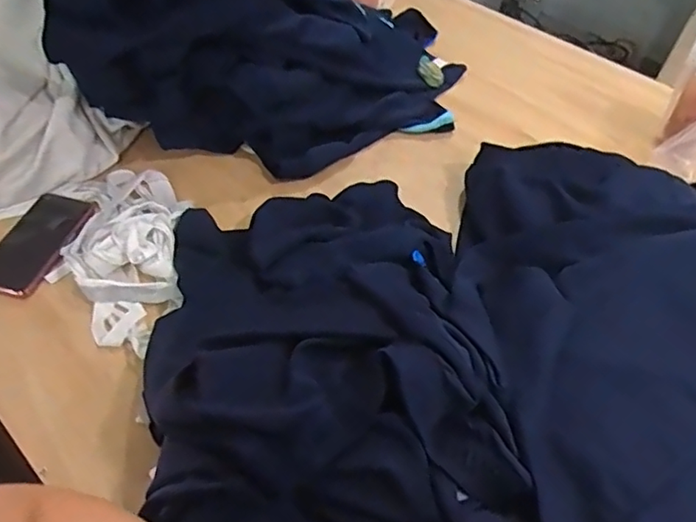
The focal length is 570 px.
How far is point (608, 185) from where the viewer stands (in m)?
0.684

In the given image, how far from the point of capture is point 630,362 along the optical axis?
53.1 centimetres

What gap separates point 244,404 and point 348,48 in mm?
602

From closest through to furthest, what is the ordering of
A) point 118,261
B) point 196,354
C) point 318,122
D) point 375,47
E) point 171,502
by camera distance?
point 171,502
point 196,354
point 118,261
point 318,122
point 375,47

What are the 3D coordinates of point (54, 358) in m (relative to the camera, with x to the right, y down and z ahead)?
(-0.317, 0.105, 0.601)

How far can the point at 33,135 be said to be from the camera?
707mm

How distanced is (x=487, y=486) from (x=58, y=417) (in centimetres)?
40.6

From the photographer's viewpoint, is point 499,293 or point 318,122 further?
point 318,122

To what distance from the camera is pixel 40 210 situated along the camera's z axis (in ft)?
2.474

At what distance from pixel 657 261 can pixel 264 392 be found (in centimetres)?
39.5

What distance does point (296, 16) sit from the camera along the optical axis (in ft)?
2.590

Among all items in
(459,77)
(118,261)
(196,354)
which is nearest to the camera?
(196,354)

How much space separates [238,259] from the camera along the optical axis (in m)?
0.664

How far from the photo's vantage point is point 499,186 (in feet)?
2.408

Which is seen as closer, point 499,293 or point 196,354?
point 196,354

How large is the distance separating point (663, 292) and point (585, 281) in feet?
0.214

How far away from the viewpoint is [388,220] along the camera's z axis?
70.4cm

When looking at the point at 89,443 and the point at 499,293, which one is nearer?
the point at 89,443

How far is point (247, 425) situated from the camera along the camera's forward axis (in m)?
0.446

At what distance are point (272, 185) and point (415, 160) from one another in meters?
0.238

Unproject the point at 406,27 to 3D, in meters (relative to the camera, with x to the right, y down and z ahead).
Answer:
(0.111, -0.453, 1.111)

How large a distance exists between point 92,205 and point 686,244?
27.46 inches

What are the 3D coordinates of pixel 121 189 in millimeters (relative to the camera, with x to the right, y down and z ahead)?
(-313, -99, 771)
